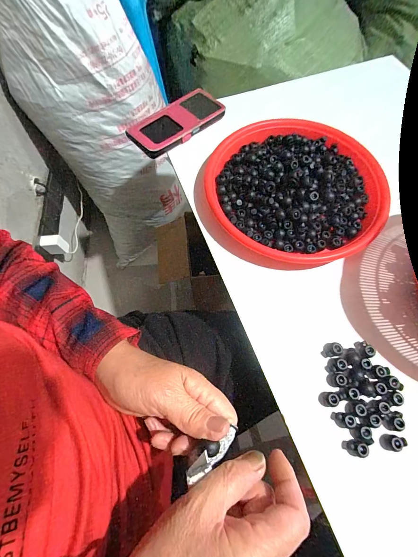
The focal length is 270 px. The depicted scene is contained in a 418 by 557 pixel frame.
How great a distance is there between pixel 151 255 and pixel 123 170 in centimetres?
29.9

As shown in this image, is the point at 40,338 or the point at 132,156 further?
the point at 132,156

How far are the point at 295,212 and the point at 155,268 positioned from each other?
660 millimetres

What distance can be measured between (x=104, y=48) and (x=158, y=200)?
1.131 feet

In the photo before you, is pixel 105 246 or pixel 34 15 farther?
pixel 105 246

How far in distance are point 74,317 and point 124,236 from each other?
24.85 inches

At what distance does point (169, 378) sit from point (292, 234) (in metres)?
0.249

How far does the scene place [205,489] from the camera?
187 mm

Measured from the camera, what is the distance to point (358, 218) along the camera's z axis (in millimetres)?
383

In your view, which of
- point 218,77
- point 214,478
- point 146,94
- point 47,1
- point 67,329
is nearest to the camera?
point 214,478

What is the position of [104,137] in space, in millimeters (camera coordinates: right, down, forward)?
(-235, -319, 616)

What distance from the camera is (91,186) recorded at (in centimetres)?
73.9

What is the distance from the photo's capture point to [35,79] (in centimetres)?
53.6

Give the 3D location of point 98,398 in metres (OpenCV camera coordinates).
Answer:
(-0.103, 0.112, 0.255)

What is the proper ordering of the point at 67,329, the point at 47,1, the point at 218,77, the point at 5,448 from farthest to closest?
the point at 218,77
the point at 47,1
the point at 67,329
the point at 5,448

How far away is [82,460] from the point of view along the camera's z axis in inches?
8.71

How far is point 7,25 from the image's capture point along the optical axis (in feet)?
1.533

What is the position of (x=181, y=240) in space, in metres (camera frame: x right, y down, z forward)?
(-0.089, -0.124, 0.891)

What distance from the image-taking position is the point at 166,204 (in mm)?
811

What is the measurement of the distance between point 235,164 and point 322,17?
0.779 meters

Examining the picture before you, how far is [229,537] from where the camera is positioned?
16.7 centimetres

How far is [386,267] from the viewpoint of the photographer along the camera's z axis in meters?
0.367

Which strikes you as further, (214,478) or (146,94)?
(146,94)
